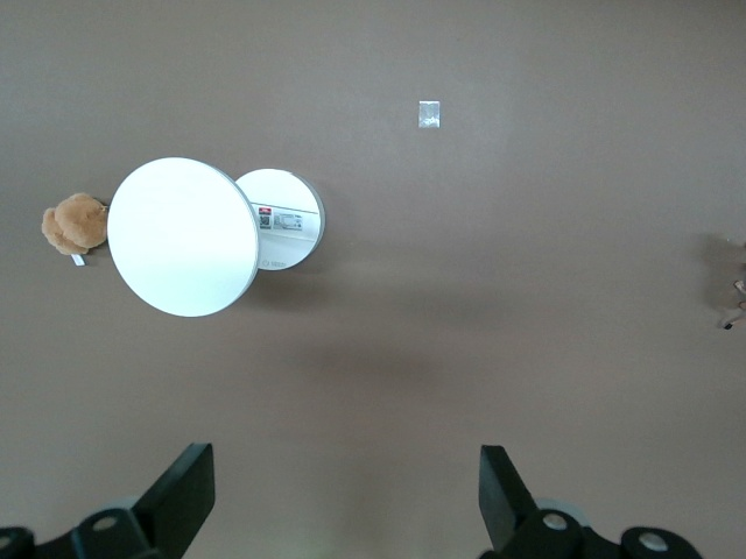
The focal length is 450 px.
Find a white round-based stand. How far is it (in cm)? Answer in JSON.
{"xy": [190, 241], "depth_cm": 32.8}
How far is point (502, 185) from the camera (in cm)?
54.3
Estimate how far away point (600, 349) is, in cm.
58.1
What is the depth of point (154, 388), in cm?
61.0
